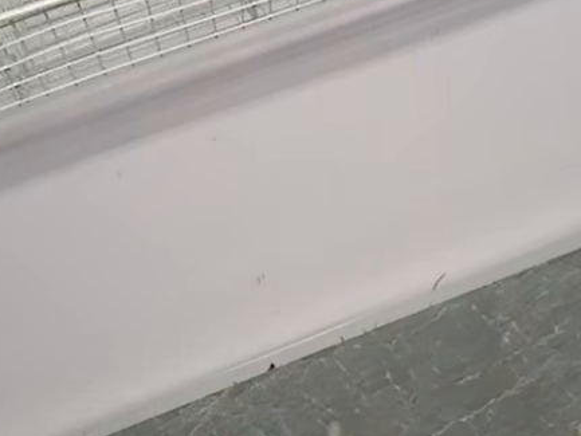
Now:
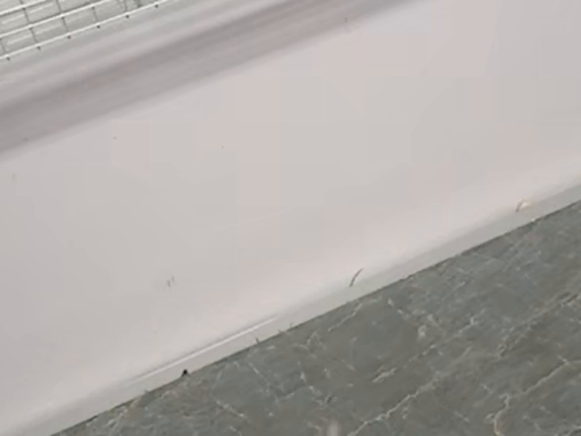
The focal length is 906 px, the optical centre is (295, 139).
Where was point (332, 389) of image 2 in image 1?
[417, 389]
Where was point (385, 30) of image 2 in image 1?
[478, 41]
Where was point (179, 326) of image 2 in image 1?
[268, 322]
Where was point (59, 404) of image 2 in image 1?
[153, 391]
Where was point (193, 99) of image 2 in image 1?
[290, 104]
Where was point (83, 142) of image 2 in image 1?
[185, 142]
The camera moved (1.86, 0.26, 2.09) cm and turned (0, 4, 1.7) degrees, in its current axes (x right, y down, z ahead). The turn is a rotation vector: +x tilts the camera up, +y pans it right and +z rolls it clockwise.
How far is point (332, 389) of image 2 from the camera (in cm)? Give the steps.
Match in image 1: (417, 389)
Lens distortion: small, but non-square pixels can throw off triangulation
Depth by eye ~ 54.4 cm
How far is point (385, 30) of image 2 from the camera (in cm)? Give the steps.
Match in image 1: (478, 41)
Lens distortion: small, but non-square pixels can throw off triangulation
Depth by eye ~ 58.7 cm
